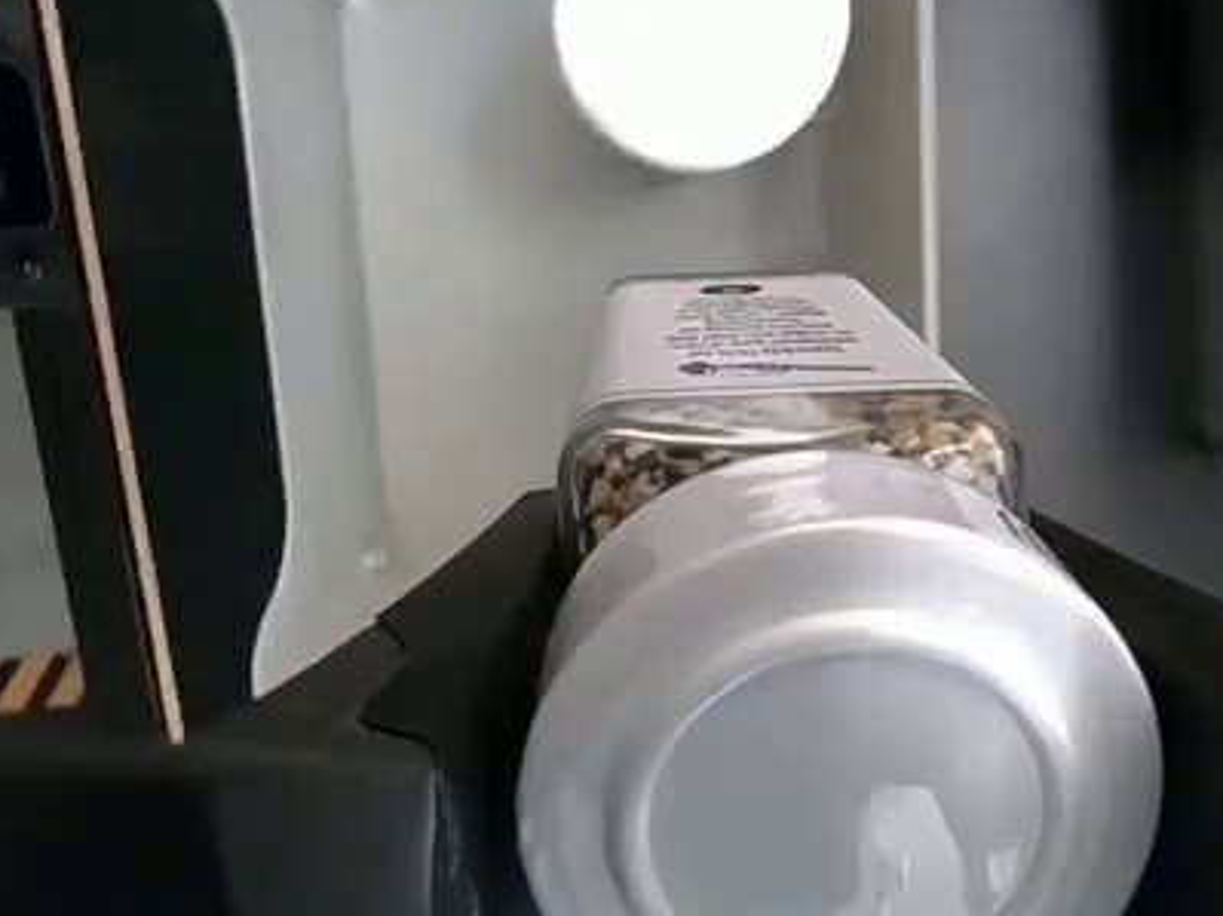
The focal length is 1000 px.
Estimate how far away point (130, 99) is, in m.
0.266
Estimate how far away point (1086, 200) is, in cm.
27.1
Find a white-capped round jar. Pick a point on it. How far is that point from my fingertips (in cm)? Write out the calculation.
Where the fingertips would meet: at (784, 545), depth ≈ 10.9 cm
White-capped round jar: at (847, 727), depth ≈ 7.1 cm
Forward = object depth - fingertip depth = 7.1 - 10.9 = -3.8 cm
Right of the fingertips ≈ 0.1 cm
Down from the fingertips ≈ 0.7 cm
Total distance = sqrt(forward^2 + right^2 + down^2) = sqrt((-3.8)^2 + 0.1^2 + 0.7^2) = 3.9 cm
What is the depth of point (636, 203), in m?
0.270
